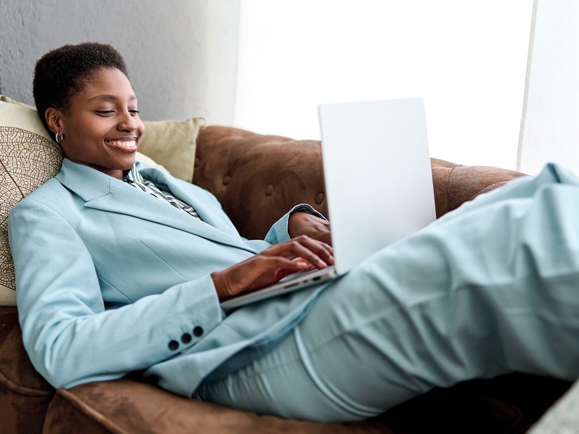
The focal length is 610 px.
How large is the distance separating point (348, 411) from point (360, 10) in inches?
67.5

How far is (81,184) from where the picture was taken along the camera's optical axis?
1296mm

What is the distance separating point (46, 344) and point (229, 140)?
1.09 m

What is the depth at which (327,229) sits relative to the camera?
1320mm

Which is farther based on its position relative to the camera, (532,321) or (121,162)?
(121,162)

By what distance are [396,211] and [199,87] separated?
6.00 ft

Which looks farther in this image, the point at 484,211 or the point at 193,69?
the point at 193,69

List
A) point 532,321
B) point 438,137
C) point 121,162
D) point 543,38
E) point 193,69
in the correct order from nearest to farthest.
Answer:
point 532,321, point 121,162, point 543,38, point 438,137, point 193,69

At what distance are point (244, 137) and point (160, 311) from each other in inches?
41.6

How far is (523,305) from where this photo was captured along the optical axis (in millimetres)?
684

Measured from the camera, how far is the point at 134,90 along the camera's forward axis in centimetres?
242

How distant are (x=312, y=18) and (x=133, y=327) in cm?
175

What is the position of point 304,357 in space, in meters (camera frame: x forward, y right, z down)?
(0.83, 0.02, 0.19)

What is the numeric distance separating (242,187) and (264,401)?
0.98m

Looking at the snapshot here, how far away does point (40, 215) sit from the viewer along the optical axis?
1158mm

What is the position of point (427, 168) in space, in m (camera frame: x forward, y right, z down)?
(1.12, 0.25, -0.09)

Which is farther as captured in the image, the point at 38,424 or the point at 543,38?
the point at 543,38

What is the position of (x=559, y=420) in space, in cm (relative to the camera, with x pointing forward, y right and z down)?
(58, 26, 19)

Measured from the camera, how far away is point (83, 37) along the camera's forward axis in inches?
86.4

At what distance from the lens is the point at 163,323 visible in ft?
3.14

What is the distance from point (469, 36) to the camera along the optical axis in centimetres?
186

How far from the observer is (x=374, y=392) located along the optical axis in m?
0.80

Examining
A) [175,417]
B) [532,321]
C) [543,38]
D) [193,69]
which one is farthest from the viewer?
[193,69]
